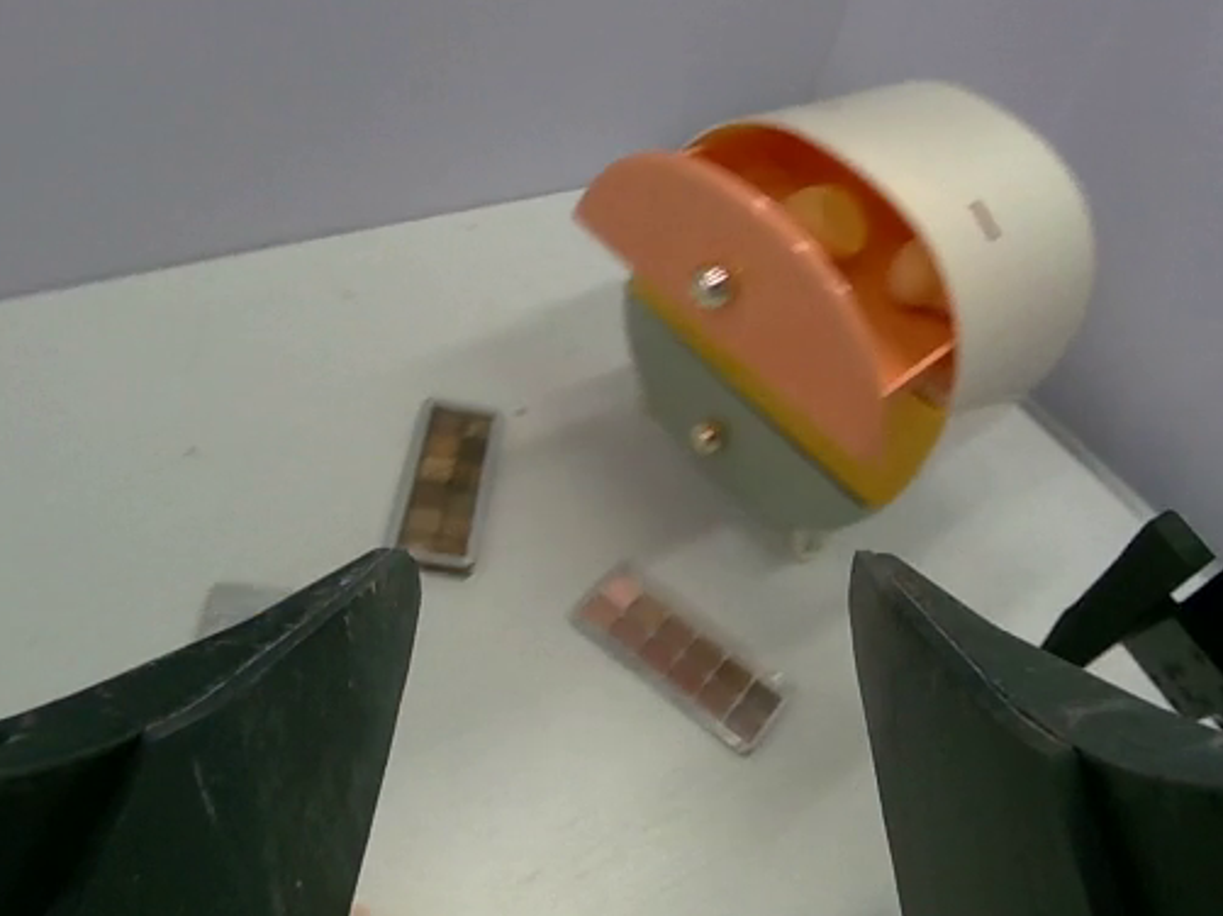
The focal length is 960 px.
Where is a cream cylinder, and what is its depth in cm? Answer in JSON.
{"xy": [992, 200], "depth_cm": 49.1}
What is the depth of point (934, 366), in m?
0.475
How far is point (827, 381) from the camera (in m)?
0.459
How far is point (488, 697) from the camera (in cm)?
51.0
